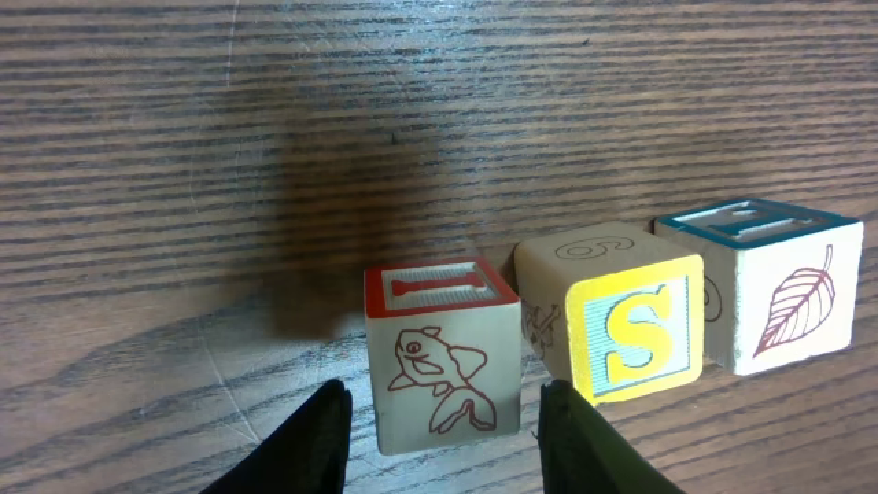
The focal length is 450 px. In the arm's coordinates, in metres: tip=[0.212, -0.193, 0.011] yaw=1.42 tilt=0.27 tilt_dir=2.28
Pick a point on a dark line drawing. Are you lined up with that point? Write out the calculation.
Dark line drawing: pixel (590, 247)
Where the gripper would land: (436, 405)
Offset right in the image ≈ 0.036 m
Offset up in the image ≈ 0.032 m
Image right, in the arm's axes = (cos(yaw), sin(yaw)) = (cos(1.42), sin(1.42)) = (0.150, 0.989)
Image up, in the arm's axes = (-sin(yaw), cos(yaw)) = (-0.989, 0.150)
Move = offset right × image right + offset up × image up = 0.036 × (0.150, 0.989) + 0.032 × (-0.989, 0.150) = (-0.026, 0.040) m
New position = tip + move = (0.212, -0.193) + (-0.026, 0.040) = (0.186, -0.153) m
Distance to move = √((-0.026)² + 0.040²) = 0.048 m
Lined up (within 0.02 m)? 0.048 ≥ 0.02, so no
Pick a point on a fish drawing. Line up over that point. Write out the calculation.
Fish drawing: pixel (441, 365)
Where the gripper would land: (436, 405)
Offset right in the image ≈ -0.001 m
Offset up in the image ≈ 0.013 m
Image right, in the arm's axes = (cos(yaw), sin(yaw)) = (cos(1.42), sin(1.42)) = (0.150, 0.989)
Image up, in the arm's axes = (-sin(yaw), cos(yaw)) = (-0.989, 0.150)
Move = offset right × image right + offset up × image up = -0.001 × (0.150, 0.989) + 0.013 × (-0.989, 0.150) = (-0.013, 0.001) m
New position = tip + move = (0.212, -0.193) + (-0.013, 0.001) = (0.199, -0.192) m
Distance to move = √((-0.013)² + 0.001²) = 0.013 m
Lined up before moving (within 0.02 m)? 0.013 < 0.02, so yes
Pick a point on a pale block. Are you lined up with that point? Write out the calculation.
Pale block: pixel (778, 249)
Where the gripper would land: (436, 405)
Offset right in the image ≈ 0.069 m
Offset up in the image ≈ 0.034 m
Image right, in the arm's axes = (cos(yaw), sin(yaw)) = (cos(1.42), sin(1.42)) = (0.150, 0.989)
Image up, in the arm's axes = (-sin(yaw), cos(yaw)) = (-0.989, 0.150)
Move = offset right × image right + offset up × image up = 0.069 × (0.150, 0.989) + 0.034 × (-0.989, 0.150) = (-0.023, 0.073) m
New position = tip + move = (0.212, -0.193) + (-0.023, 0.073) = (0.189, -0.120) m
Distance to move = √((-0.023)² + 0.073²) = 0.077 m
Lined up (within 0.02 m)? 0.077 ≥ 0.02, so no
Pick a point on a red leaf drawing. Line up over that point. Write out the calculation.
Red leaf drawing: pixel (803, 299)
Where the gripper would land: (436, 405)
Offset right in the image ≈ 0.078 m
Offset up in the image ≈ 0.022 m
Image right, in the arm's axes = (cos(yaw), sin(yaw)) = (cos(1.42), sin(1.42)) = (0.150, 0.989)
Image up, in the arm's axes = (-sin(yaw), cos(yaw)) = (-0.989, 0.150)
Move = offset right × image right + offset up × image up = 0.078 × (0.150, 0.989) + 0.022 × (-0.989, 0.150) = (-0.010, 0.080) m
New position = tip + move = (0.212, -0.193) + (-0.010, 0.080) = (0.202, -0.113) m
Distance to move = √((-0.010)² + 0.080²) = 0.081 m
Lined up before moving (within 0.02 m)? 0.081 ≥ 0.02, so no
